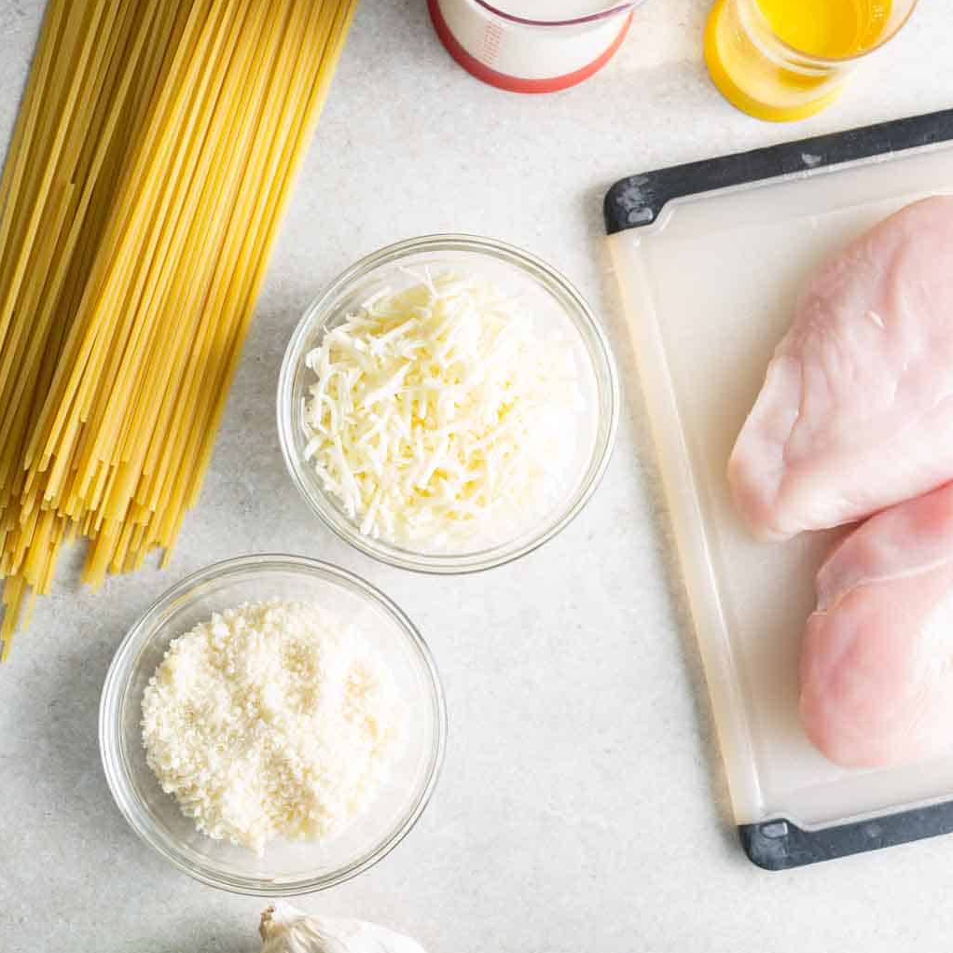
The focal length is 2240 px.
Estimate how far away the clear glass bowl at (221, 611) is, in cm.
80.6
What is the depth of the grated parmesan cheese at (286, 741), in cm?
78.6
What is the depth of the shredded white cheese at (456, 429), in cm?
76.9
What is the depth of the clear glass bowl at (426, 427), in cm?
80.2
